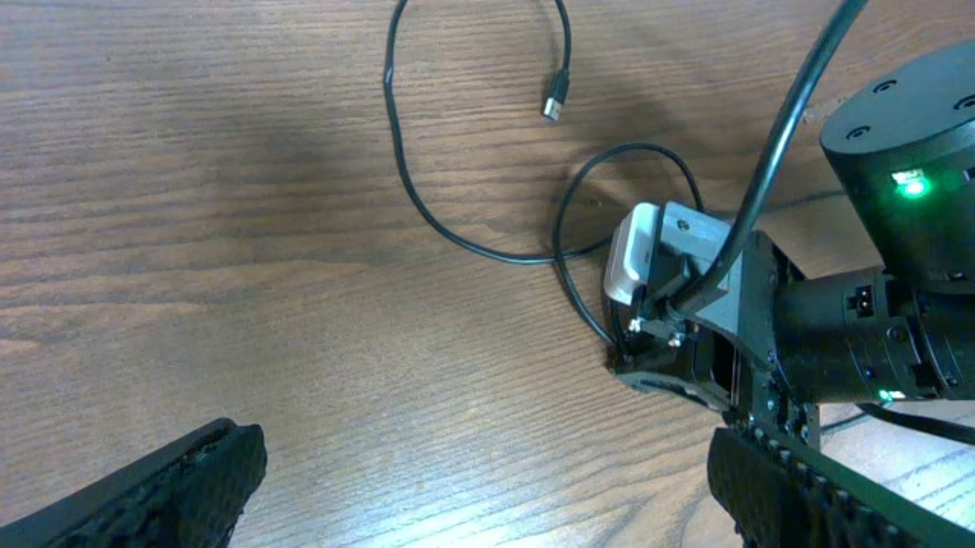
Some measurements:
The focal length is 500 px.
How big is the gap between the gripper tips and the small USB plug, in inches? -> 12.3 in.
